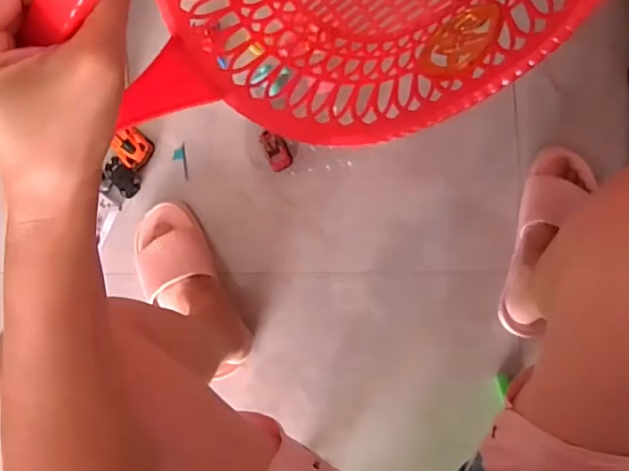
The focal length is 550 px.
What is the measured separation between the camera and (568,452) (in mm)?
313

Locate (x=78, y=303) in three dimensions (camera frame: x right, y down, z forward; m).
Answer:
(-0.101, 0.029, 0.218)

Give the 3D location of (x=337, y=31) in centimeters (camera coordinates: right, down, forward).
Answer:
(2.2, -20.8, 53.0)

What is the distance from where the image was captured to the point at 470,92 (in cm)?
40.5

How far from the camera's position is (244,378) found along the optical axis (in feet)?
2.390

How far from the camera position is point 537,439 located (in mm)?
341

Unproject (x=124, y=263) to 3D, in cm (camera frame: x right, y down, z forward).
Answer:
(-27.2, 3.9, 75.1)

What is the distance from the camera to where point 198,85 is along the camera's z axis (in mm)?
492

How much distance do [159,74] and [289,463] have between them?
360mm

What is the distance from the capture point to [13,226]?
0.652 feet

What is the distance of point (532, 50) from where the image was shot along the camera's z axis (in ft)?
1.187

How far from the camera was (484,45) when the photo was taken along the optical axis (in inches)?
15.81

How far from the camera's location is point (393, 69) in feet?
1.578
